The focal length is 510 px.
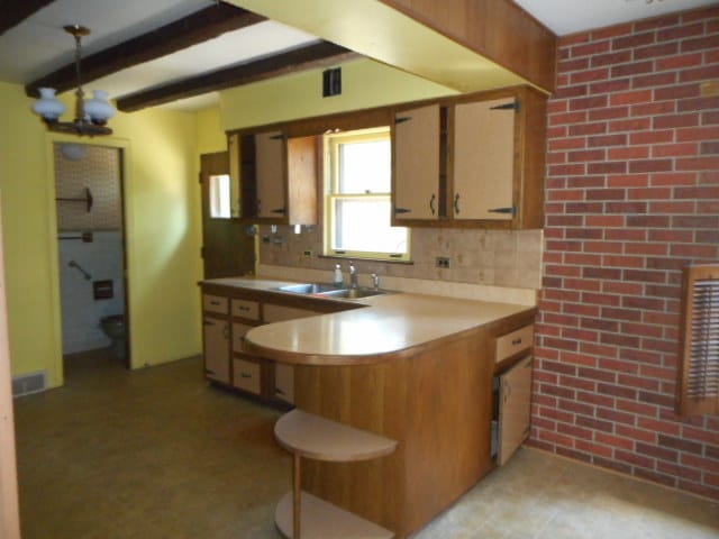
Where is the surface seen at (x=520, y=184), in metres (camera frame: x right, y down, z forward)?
(0.89, -0.47, 2.81)

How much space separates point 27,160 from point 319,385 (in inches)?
134

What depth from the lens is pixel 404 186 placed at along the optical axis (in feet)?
10.7

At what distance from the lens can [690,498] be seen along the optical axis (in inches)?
104

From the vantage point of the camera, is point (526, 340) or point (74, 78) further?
point (74, 78)

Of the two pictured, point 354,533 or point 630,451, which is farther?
point 630,451

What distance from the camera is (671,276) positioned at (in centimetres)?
267

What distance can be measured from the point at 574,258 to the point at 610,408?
2.85 feet

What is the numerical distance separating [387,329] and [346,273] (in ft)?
5.65

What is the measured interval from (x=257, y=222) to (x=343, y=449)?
101 inches

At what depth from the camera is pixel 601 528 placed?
2373 millimetres

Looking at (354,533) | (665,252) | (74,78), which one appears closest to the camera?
(354,533)

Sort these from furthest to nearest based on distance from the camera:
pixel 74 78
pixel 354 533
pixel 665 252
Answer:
pixel 74 78, pixel 665 252, pixel 354 533

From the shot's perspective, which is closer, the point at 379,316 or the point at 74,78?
the point at 379,316

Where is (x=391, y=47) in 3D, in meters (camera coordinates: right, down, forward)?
(0.13, -0.93, 2.14)

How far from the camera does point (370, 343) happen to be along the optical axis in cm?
210

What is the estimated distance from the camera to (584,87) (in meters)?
2.86

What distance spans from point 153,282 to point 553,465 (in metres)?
3.94

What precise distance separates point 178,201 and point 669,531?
477cm

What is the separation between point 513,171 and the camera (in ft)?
9.25

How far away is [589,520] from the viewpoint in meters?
2.43

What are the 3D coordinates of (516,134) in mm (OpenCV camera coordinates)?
(859, -742, 2801)

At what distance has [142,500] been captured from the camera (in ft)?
8.60
